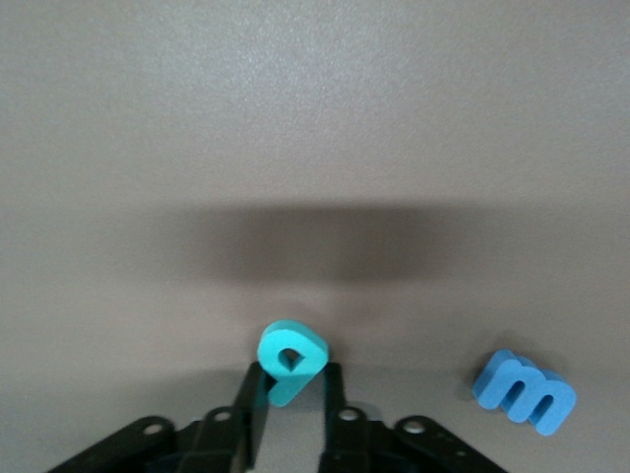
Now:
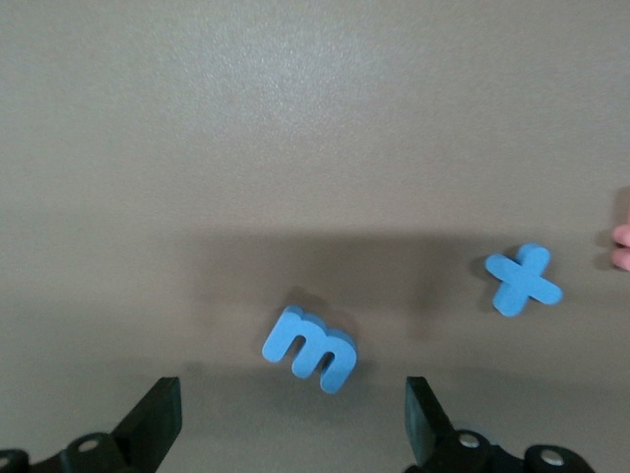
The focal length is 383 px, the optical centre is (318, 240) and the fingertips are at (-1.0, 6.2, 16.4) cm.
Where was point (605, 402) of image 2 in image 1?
out of view
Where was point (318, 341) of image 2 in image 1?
[538, 386]
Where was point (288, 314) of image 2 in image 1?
[509, 361]
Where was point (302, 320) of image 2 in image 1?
[523, 366]
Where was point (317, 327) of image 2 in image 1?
[538, 372]
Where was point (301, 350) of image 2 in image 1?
[520, 395]
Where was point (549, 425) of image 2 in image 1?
out of view
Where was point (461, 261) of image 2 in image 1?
out of view
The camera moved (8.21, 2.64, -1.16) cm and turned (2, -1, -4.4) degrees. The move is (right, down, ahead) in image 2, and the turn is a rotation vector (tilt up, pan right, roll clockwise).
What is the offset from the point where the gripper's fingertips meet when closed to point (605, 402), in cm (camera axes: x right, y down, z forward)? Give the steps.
In image 1: out of view, so can't triangulate
Estimated depth ≈ 15.9 cm
Right of the camera ≈ 12.1 cm
Down from the camera ≈ 6.8 cm
Offset = (right, down, depth) − fingertips = (12.1, 6.8, 15.9) − (-1.0, 6.2, 16.4) = (13.1, 0.6, -0.5) cm
Would the fingertips close on that exact spot? no
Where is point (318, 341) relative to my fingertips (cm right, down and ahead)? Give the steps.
In image 1: (538, 386)
Lens distortion: small
With the camera's turn undone = (538, 386) rotated by (-2, 1, 4.4) degrees = (538, 420)
Disparity in x = 538 − 318 = 220 px
Pixels from centre = 538 − 318 = 220 px
Depth = (focal length × move right − pixels from centre × move ahead) ÷ disparity = (383 × 8.21 − 220 × (-1.16)) ÷ 220 = (3144.43 − (-255.2)) ÷ 220 = 3399.63 ÷ 220 = 15.5 cm
Right of the camera = (x − centre x) × depth ÷ focal length = (318 − 318) × 15.5 ÷ 383 = 0.0 cm
Down from the camera = (y − centre y) × depth ÷ focal length = (341 − 240) × 15.5 ÷ 383 = 4.1 cm
Offset = (right, down, depth) − fingertips = (0.0, 4.1, 15.5) − (-1.0, 6.2, 16.4) = (1.0, -2.1, -0.9) cm
Would the fingertips close on that exact spot? no
